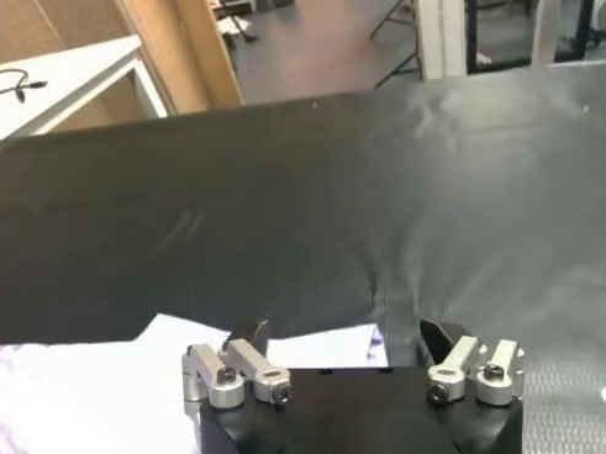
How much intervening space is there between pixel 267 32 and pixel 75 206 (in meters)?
4.14

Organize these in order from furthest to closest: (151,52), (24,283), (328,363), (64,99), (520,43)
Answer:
(520,43), (151,52), (64,99), (24,283), (328,363)

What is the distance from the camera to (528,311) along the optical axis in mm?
228

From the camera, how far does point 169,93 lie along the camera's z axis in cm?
213.1

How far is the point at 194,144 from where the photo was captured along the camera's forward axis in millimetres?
512

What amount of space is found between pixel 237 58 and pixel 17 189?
137.13 inches

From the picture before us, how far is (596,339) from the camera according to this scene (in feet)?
0.67

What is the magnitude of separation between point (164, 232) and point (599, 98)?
42.8cm

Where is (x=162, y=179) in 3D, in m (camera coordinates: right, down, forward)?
(-0.157, -0.053, 0.466)

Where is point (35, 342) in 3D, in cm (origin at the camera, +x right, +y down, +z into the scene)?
(-20.6, 8.9, 32.1)

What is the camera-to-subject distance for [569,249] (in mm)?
251

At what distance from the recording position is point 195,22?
7.160 feet

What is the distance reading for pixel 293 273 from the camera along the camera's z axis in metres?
0.30

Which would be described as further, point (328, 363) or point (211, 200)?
point (211, 200)

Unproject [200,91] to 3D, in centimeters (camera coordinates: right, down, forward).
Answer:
(-59.5, -78.9, 242.2)

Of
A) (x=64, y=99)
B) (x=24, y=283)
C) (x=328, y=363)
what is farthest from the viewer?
(x=64, y=99)

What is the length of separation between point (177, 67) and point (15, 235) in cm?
198.4

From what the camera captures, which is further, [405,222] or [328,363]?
[405,222]

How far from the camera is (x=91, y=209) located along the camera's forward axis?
1.499ft

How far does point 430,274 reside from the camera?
0.27m

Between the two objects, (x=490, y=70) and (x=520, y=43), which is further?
(x=520, y=43)

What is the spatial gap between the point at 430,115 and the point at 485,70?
6.315ft

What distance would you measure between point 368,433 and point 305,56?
351.4cm
